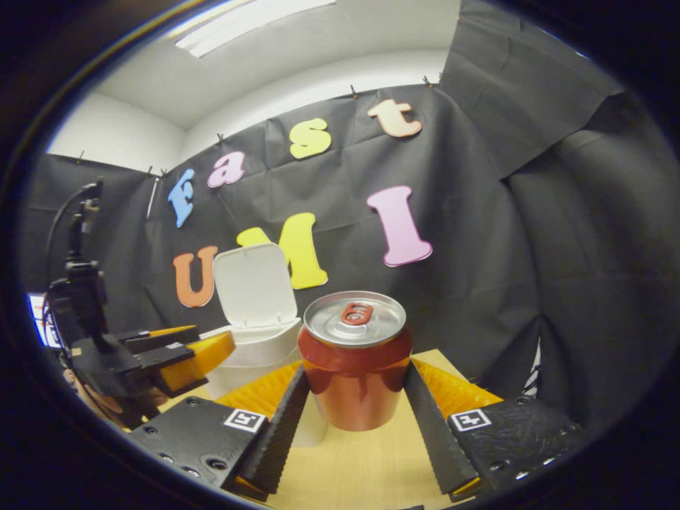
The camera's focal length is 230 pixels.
what depth is the bin at pixel (x=258, y=347) at
Give it in centimeters.
=> 27.7
how far is the pop can at pixel (x=355, y=361) from the bin at pixel (x=258, y=347) in real life
Give it in centimeters.
=> 23.8
Which has more distance from the camera: pixel (x=484, y=385) or the pop can at pixel (x=355, y=361)?
=> pixel (x=484, y=385)
Which is closer to where the photo was taken from, pixel (x=516, y=154) or pixel (x=392, y=387)?
=> pixel (x=392, y=387)
So is pixel (x=440, y=266) further from the camera than 29 cm, would you say? True or false?
=> True
please estimate depth for pixel (x=516, y=136)
Give it in centimeters.
=> 45.9
